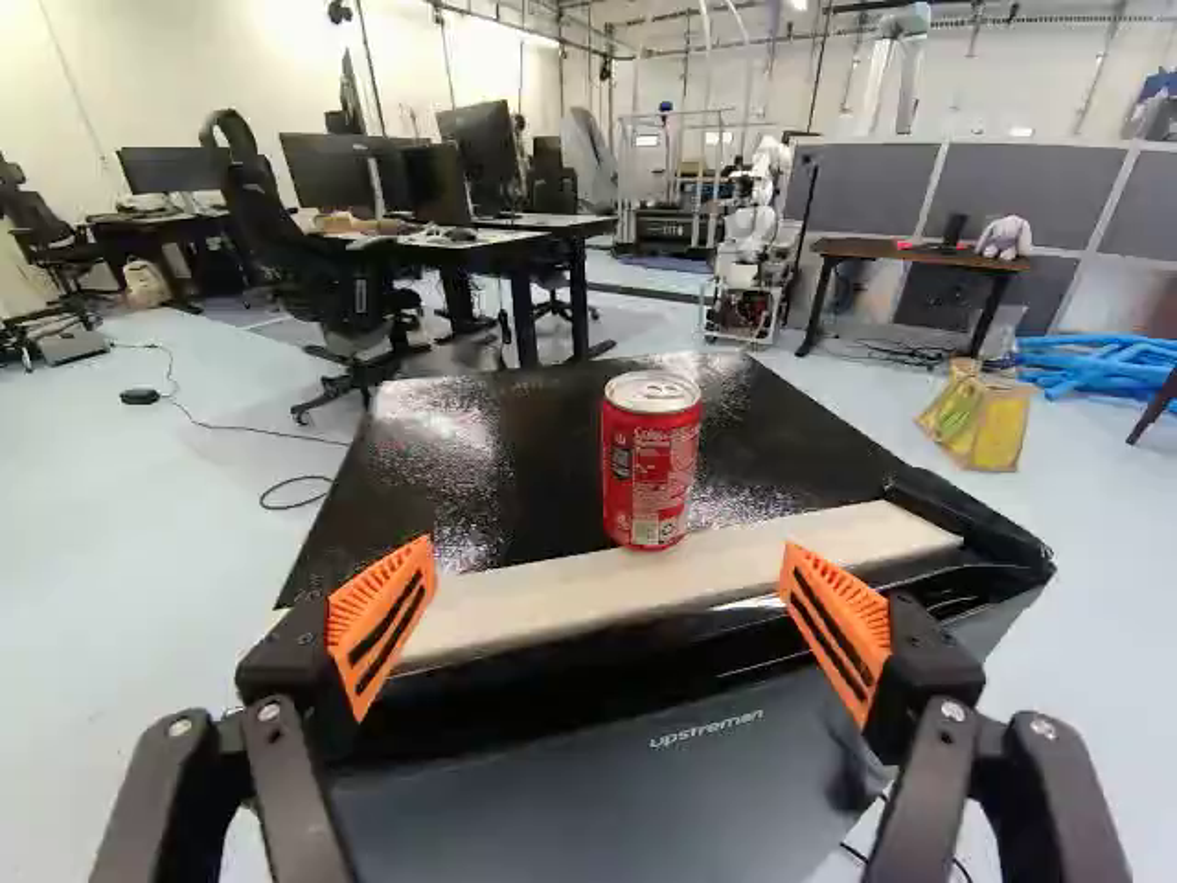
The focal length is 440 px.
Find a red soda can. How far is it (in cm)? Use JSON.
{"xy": [651, 409], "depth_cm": 22.9}
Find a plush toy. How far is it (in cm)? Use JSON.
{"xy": [1006, 240], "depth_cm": 222.9}
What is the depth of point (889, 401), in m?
2.295
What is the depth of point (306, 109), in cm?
456.7
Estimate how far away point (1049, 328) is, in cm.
261.8
